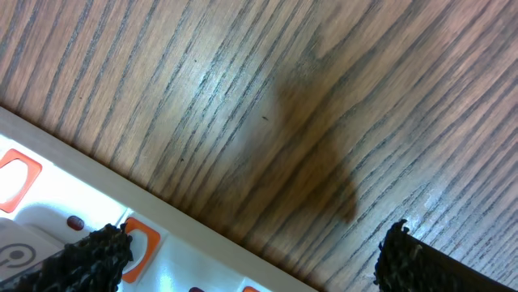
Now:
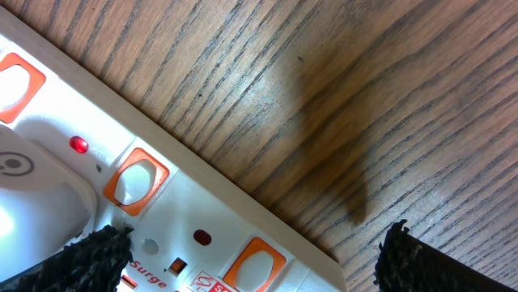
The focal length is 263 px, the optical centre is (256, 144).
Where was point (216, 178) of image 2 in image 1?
[205, 233]
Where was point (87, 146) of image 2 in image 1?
[82, 223]
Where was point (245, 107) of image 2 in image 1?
[223, 165]
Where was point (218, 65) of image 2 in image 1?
[194, 132]
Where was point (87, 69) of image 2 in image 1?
[78, 149]
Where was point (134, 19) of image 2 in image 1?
[117, 103]
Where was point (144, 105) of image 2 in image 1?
[132, 175]
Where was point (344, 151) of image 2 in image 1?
[318, 192]
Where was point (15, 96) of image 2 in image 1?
[16, 188]
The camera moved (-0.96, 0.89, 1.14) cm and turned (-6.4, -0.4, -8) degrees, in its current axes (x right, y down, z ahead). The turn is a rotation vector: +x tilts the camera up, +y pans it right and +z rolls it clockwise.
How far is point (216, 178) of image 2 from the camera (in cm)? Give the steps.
Same point in image 1: (205, 233)
Lens distortion: small
Corrected for the turn = (205, 233) rotated by (6.4, 0.4, 8) degrees = (199, 194)
Shift in x = 199 − 216 = -17 px
Pixels from centre = 199 − 256 = -57 px
Depth = (focal length × move right − pixels from centre × move ahead) ÷ shift = (263 × (-0.96) − (-57) × 1.14) ÷ (-17) = (-252.48 − (-64.98)) ÷ (-17) = -187.5 ÷ (-17) = 11.0 cm
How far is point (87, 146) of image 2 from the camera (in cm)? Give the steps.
Same point in image 1: (82, 223)
Lens distortion: small
Corrected for the turn = (82, 223) rotated by (6.4, 0.4, 8) degrees = (81, 168)
Shift in y = 168 − 146 = 22 px
Pixels from centre = 168 − 144 = 24 px
Depth = (focal length × move down − pixels from centre × move ahead) ÷ shift = (263 × 0.89 − 24 × 1.14) ÷ 22 = (234.07 − 27.36) ÷ 22 = 206.71 ÷ 22 = 9.4 cm
